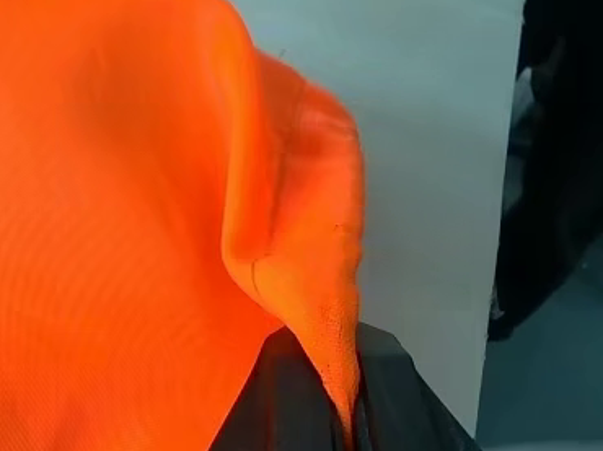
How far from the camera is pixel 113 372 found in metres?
0.099

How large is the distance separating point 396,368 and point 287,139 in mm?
47

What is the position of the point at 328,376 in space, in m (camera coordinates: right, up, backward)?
(0.003, -0.018, -0.073)

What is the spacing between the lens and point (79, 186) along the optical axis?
102 mm

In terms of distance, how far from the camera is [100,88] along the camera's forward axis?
0.360ft

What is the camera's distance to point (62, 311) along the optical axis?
10.0 centimetres

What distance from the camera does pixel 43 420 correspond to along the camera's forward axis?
0.318 ft

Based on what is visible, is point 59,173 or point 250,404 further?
point 59,173

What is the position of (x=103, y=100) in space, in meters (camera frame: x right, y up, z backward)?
(-0.033, 0.021, -0.109)

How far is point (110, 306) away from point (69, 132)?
29mm

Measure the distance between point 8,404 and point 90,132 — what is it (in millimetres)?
46

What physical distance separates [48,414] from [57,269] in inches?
0.91

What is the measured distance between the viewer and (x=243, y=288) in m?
0.095

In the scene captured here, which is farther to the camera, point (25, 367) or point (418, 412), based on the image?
point (25, 367)

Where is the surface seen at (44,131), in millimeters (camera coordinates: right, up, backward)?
(-41, 15, -104)

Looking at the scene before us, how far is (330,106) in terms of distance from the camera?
119 millimetres

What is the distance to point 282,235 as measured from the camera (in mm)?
93

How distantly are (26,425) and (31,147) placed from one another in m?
0.044

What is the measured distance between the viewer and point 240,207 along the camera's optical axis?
0.311ft

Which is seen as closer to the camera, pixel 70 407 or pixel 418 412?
pixel 418 412
